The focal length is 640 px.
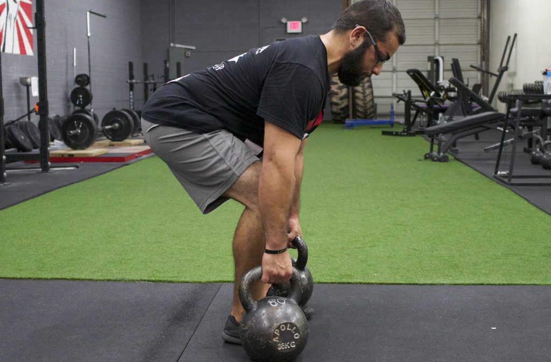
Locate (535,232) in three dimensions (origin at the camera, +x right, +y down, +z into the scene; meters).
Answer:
(1.21, 0.24, 2.98)

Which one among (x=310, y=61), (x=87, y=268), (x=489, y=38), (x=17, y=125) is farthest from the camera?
(x=489, y=38)

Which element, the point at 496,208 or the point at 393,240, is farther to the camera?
the point at 496,208

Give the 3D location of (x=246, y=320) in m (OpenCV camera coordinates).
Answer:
(-0.07, 0.34, 1.57)

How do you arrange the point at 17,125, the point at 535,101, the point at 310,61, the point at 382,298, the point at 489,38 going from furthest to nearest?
the point at 489,38, the point at 17,125, the point at 535,101, the point at 382,298, the point at 310,61

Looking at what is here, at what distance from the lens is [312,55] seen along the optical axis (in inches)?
57.7

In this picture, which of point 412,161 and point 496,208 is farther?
point 412,161

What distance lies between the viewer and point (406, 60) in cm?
1235

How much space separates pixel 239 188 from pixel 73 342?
2.07ft

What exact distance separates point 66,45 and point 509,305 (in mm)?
7771

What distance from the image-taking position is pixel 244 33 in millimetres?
12375

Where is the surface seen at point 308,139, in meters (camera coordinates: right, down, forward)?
(0.45, -0.56, 8.66)

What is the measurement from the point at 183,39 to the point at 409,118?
5.33 meters

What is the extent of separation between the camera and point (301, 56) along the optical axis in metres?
1.46

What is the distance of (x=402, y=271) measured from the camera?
2.37 metres

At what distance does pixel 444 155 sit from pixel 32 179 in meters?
3.58

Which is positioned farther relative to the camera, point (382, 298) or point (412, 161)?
point (412, 161)

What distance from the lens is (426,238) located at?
291 centimetres

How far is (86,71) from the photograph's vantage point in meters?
9.27

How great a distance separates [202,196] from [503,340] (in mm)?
892

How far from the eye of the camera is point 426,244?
2785 millimetres

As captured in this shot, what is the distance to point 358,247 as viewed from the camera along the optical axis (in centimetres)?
273

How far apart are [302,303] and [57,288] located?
90 centimetres
